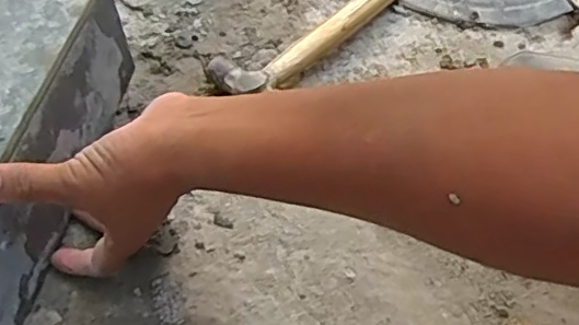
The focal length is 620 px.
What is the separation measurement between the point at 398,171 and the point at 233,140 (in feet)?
0.295

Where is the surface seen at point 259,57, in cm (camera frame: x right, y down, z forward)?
(-3.3, -11.5, 67.8)

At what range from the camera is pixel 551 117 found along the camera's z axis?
0.781 feet

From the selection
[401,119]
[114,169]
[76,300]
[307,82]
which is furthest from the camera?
[307,82]

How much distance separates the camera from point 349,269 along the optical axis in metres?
0.457

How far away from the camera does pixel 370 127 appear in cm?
27.4

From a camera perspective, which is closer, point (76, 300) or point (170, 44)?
point (76, 300)

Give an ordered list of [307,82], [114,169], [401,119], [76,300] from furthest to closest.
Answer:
1. [307,82]
2. [76,300]
3. [114,169]
4. [401,119]

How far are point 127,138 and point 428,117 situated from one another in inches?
6.43

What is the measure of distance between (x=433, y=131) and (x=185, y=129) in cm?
13.4

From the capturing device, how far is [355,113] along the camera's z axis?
0.282 metres

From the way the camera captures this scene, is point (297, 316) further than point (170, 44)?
No

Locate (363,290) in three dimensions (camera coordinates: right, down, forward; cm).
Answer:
(5.4, 9.3, 45.0)

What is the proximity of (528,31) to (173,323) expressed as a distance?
51.9 centimetres

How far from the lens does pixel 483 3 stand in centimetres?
71.3

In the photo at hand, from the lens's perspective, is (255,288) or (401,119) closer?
(401,119)

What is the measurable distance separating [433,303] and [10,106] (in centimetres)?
32.2

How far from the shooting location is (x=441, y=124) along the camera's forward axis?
258 mm

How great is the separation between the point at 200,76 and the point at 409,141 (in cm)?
43.0

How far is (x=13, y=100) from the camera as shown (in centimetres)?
37.9

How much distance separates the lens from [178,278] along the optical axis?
16.63 inches

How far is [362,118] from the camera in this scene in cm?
27.9

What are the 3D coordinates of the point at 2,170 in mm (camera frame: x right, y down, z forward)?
(-157, 4, 336)
